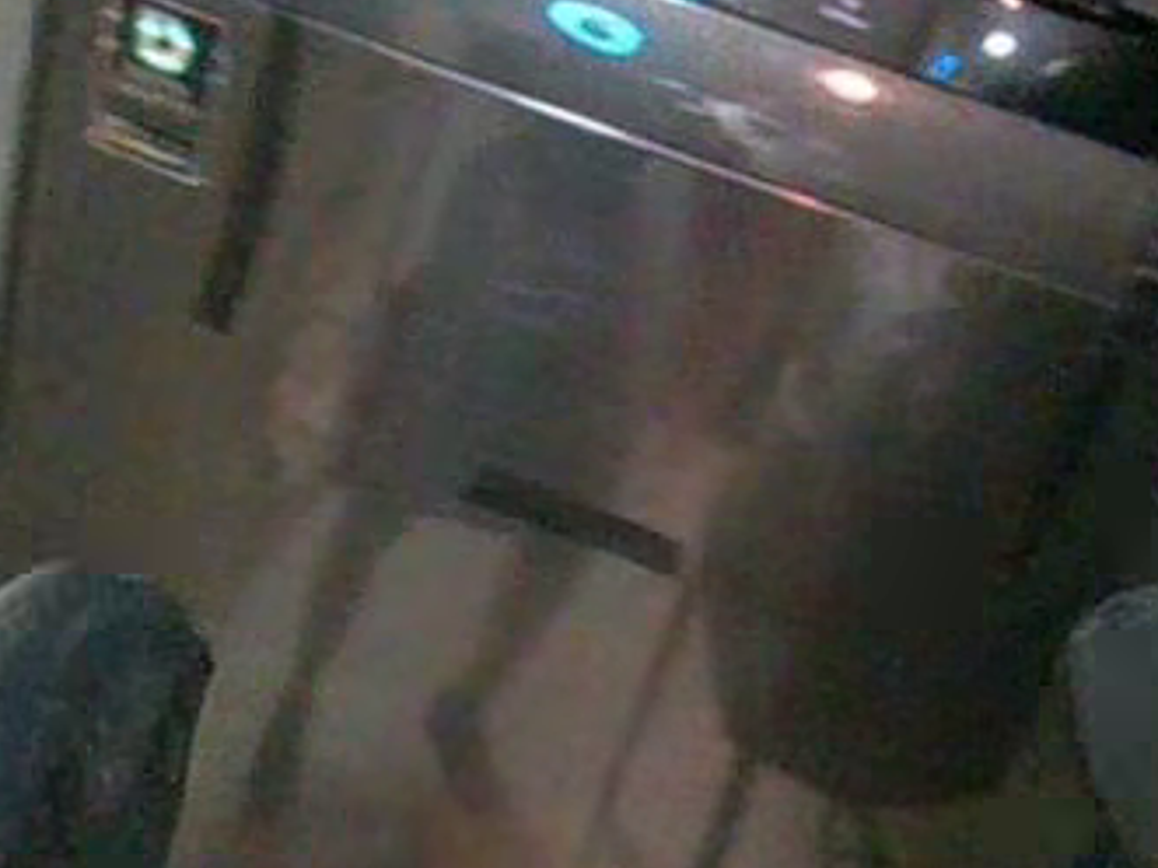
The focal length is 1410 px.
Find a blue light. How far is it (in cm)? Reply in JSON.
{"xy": [592, 29], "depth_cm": 46.7}
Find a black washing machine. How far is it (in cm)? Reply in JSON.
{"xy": [662, 257], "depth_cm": 49.1}
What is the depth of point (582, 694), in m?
0.573
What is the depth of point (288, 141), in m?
0.488
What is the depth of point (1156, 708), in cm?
9.2
